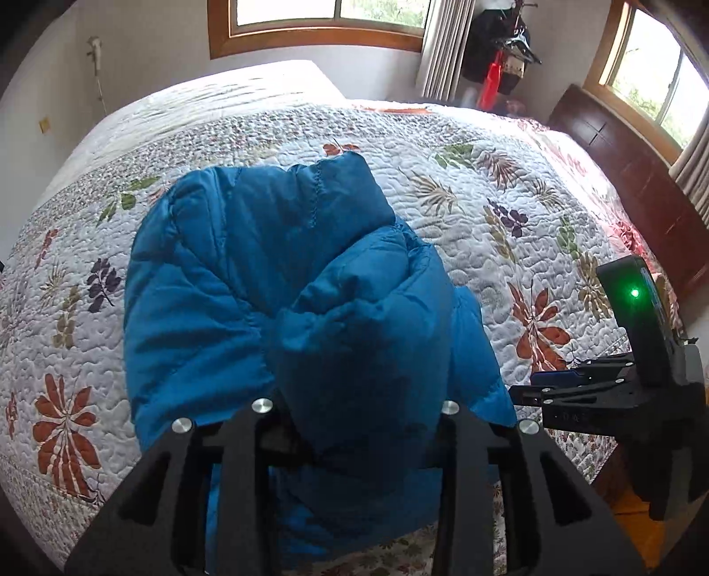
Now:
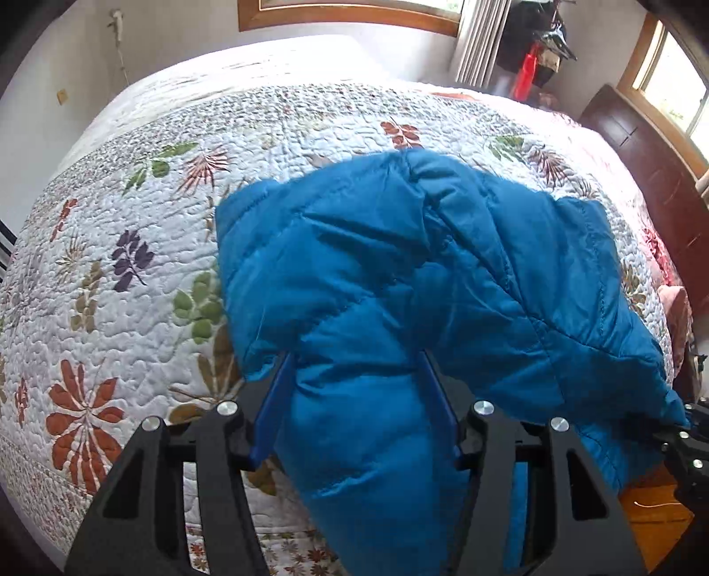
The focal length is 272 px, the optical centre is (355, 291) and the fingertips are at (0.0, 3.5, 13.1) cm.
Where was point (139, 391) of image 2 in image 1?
[108, 396]
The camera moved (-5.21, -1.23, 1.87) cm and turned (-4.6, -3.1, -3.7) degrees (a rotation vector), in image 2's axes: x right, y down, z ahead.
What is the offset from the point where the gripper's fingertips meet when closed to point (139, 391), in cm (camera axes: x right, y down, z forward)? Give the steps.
Same point in image 1: (108, 396)
Lens distortion: too large to triangulate
Depth by eye ≈ 16.7 cm
Right of the camera ≈ -18.6 cm
Down from the camera ≈ 8.6 cm
From the fingertips = (right, down, depth) - fingertips = (-18.6, 8.6, 16.7) - (0.0, 3.5, 13.1) = (-18.6, 5.1, 3.6) cm
Between the fingers? no
